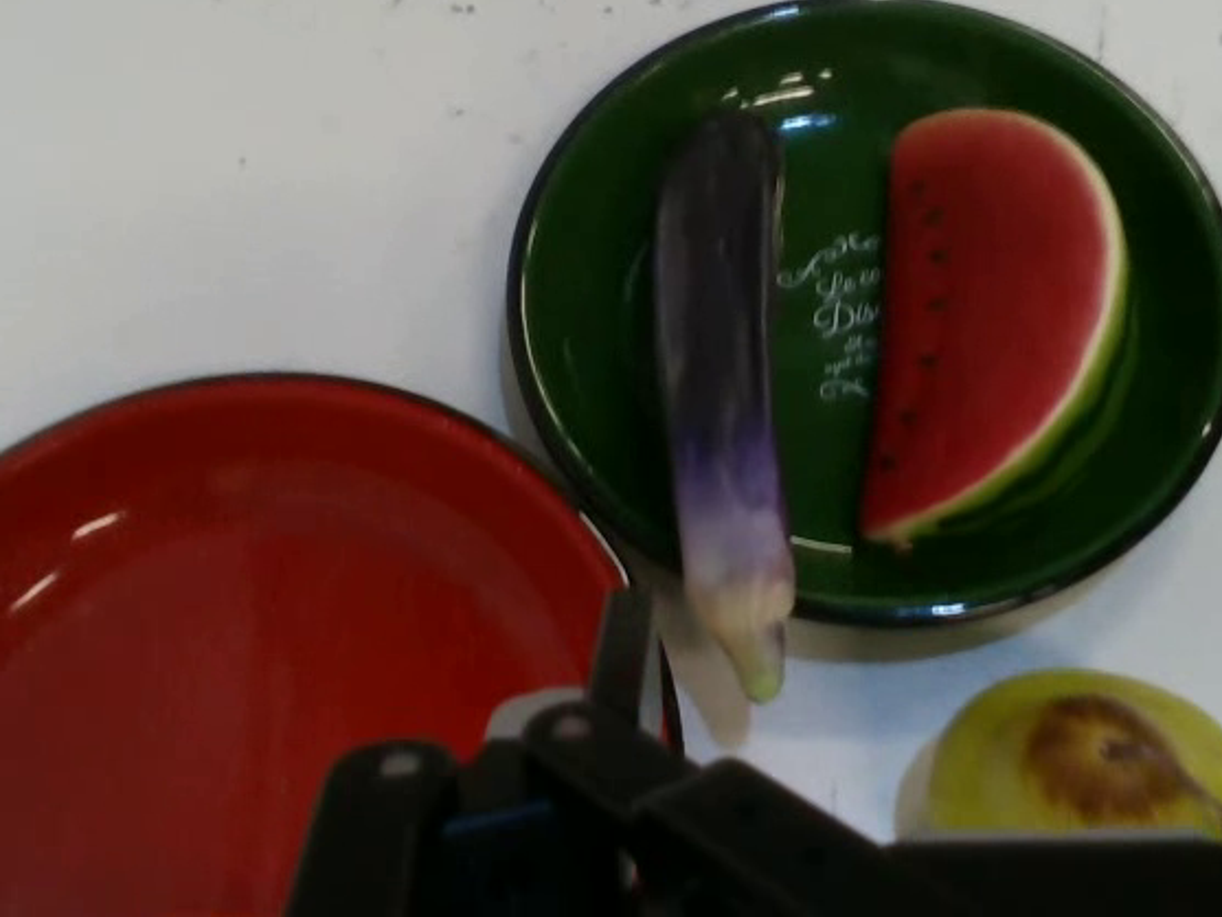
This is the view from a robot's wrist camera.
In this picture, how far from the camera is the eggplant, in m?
0.36 metres
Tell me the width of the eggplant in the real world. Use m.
0.03 metres
